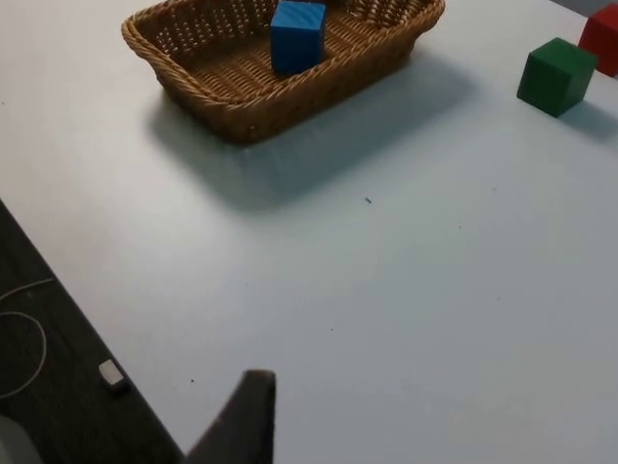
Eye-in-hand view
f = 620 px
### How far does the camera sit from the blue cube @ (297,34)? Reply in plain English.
From where the picture was taken, the blue cube @ (297,34) is about 62.4 cm away.

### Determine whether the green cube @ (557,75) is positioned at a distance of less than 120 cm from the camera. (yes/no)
yes

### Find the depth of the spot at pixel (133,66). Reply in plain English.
The distance from the camera to the spot at pixel (133,66) is 68.5 cm.

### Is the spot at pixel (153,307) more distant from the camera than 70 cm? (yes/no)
no

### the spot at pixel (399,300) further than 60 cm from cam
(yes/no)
no

